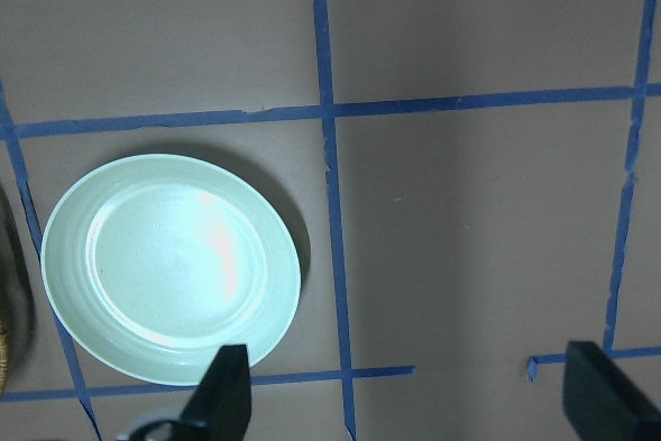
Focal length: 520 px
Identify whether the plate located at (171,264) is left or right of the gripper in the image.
Left

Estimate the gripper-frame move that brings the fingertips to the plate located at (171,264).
Left 17.6 cm, down 4.4 cm, forward 25.6 cm

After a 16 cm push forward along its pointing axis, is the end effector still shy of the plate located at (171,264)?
Yes

